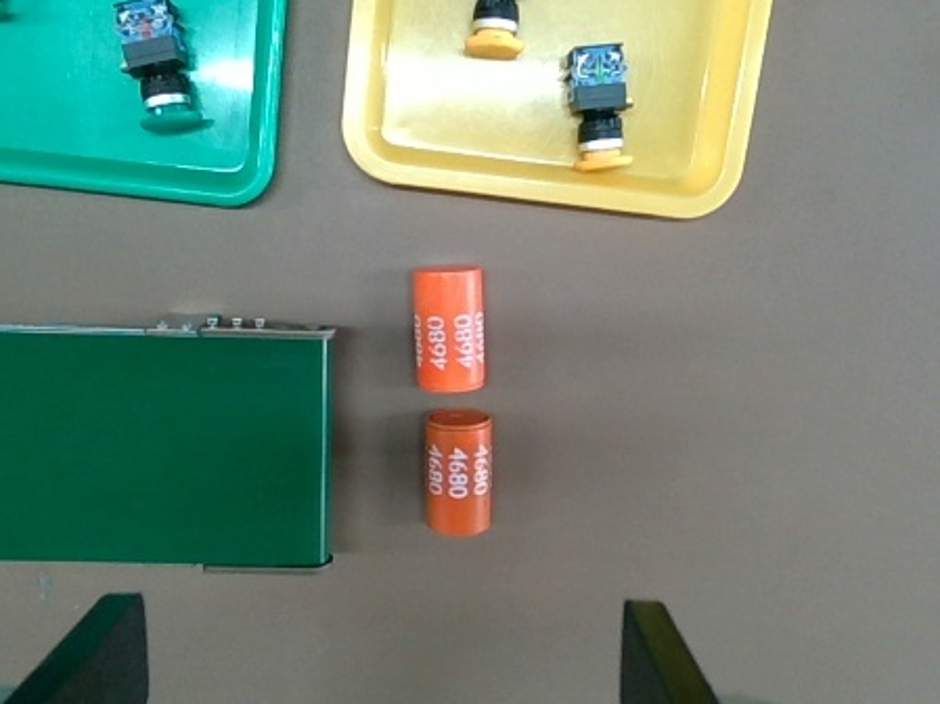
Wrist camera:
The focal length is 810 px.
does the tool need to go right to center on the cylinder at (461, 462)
Yes
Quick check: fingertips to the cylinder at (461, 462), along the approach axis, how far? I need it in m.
That'd be 0.376 meters.
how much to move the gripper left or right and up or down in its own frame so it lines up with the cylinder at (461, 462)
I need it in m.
Move the gripper 0.025 meters to the right and 0.077 meters down.
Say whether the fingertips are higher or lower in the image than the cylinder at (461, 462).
The fingertips are lower in the image.
